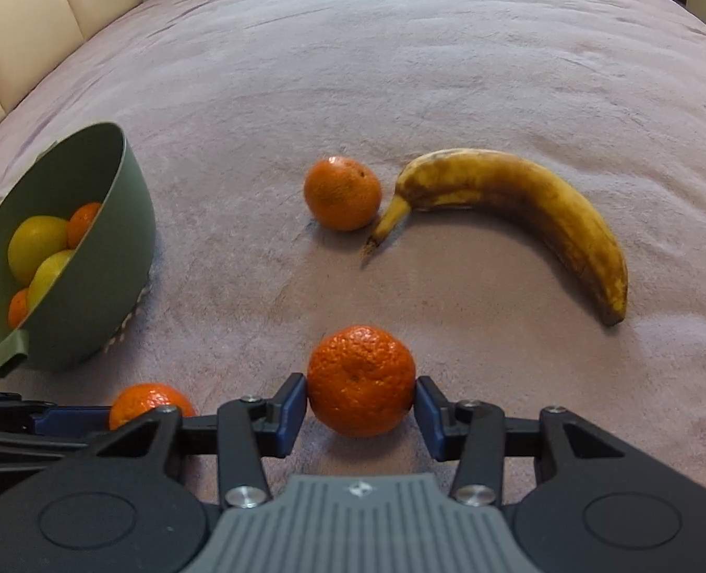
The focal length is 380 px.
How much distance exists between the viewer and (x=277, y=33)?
0.487 meters

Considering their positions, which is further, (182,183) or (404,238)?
(182,183)

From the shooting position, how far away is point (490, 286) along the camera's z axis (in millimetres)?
202

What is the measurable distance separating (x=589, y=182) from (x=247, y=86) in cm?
35.8

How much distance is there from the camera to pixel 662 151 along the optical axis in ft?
0.779

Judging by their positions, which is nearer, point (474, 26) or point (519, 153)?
point (519, 153)

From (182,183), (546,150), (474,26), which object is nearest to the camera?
(546,150)

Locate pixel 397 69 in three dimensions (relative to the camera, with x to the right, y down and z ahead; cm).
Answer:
(4.4, -22.0, 35.1)

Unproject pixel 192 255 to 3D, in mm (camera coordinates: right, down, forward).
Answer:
(-110, -22, 253)

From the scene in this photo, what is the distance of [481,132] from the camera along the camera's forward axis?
0.892 feet

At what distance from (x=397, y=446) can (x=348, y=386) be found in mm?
56

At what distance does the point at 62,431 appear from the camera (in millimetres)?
143

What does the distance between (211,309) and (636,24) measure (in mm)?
767

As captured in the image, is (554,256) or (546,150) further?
(546,150)

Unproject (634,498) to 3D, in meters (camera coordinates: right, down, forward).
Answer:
(0.048, 0.036, 0.047)

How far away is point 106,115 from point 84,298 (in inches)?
16.98

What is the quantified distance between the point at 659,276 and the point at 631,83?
27.2cm

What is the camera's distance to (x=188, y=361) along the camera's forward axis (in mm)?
209

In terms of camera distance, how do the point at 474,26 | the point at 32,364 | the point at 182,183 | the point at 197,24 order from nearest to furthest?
the point at 32,364 < the point at 182,183 < the point at 474,26 < the point at 197,24

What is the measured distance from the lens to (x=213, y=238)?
25.8 cm

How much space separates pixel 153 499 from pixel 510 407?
0.515 ft

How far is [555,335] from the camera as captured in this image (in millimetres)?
180

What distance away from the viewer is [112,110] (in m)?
0.454
